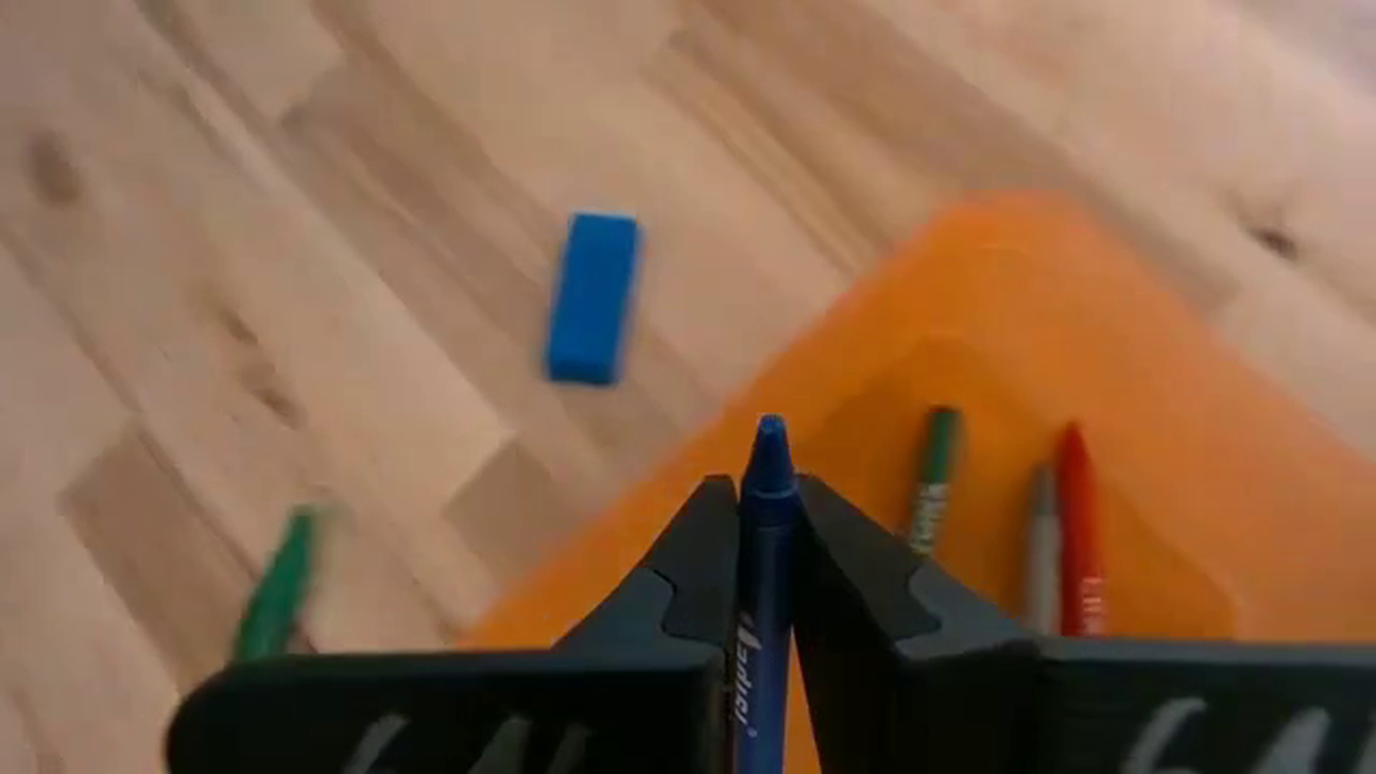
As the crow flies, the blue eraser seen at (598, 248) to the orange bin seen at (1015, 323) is 11.8 centimetres.
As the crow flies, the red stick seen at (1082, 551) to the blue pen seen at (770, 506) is 11.5 centimetres.
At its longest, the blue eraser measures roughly 4.9 centimetres.
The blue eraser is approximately 2.2 centimetres in width.
